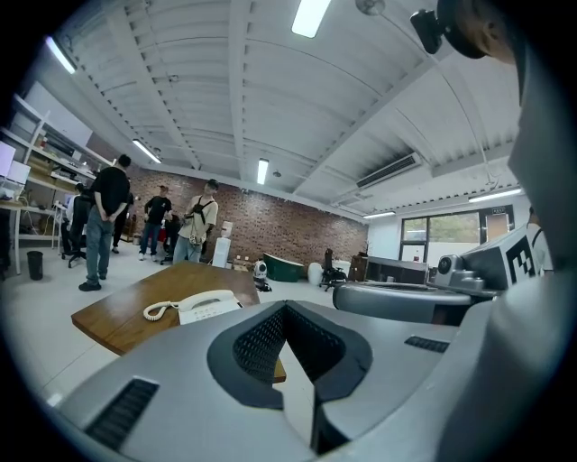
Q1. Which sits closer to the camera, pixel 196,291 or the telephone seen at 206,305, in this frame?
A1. Of pixel 196,291 and the telephone seen at 206,305, the shallower in depth is the telephone seen at 206,305.

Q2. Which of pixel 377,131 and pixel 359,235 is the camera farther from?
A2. Of pixel 377,131 and pixel 359,235, the one with the larger depth is pixel 359,235.

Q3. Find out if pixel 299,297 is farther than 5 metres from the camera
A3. no

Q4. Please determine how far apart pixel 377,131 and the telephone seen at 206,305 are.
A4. The telephone seen at 206,305 lies at a distance from pixel 377,131 of about 2.48 metres.

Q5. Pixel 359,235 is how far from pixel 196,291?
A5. The Euclidean distance from pixel 196,291 to pixel 359,235 measures 5.08 metres.

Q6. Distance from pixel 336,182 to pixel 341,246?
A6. The Euclidean distance from pixel 341,246 to pixel 336,182 measures 2.21 metres.

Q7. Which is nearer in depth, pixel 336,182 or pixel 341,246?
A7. For pixel 336,182 versus pixel 341,246, closer to the camera is pixel 336,182.

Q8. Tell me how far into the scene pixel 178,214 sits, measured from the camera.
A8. The estimated depth of pixel 178,214 from the camera is 3.14 metres.

